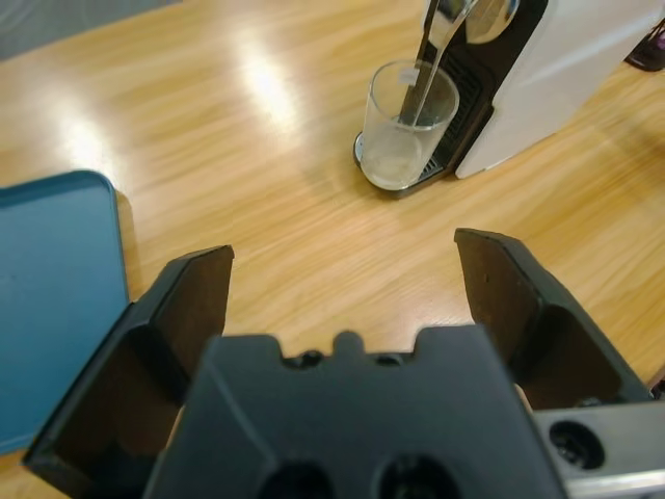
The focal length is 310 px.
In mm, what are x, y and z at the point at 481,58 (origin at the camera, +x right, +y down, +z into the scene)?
(106, -157, 228)

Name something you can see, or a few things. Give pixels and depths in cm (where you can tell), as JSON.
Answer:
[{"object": "clear glass tumbler", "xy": [407, 125]}, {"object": "white coffee machine", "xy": [582, 73], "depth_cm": 26.9}, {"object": "teal tray", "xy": [52, 301], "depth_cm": 26.4}]

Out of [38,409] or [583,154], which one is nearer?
[38,409]

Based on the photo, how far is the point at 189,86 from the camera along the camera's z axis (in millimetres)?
366

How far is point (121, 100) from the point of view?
1.151 ft

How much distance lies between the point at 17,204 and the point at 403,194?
0.384 meters

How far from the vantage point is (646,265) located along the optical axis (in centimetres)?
33.3

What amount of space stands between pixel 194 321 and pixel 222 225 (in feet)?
0.785

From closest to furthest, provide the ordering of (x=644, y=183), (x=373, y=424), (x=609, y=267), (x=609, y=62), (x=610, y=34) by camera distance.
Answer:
(x=373, y=424) → (x=610, y=34) → (x=609, y=62) → (x=609, y=267) → (x=644, y=183)

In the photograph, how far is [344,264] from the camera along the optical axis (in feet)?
0.991

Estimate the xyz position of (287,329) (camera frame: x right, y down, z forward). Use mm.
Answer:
(-47, 53, 276)

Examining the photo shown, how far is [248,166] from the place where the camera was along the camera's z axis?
333 millimetres

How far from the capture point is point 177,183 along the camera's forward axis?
12.55 inches

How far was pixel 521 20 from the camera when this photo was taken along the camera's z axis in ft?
0.627

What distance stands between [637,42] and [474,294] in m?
0.355

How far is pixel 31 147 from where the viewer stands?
31.9 centimetres

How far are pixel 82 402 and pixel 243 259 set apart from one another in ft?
0.810
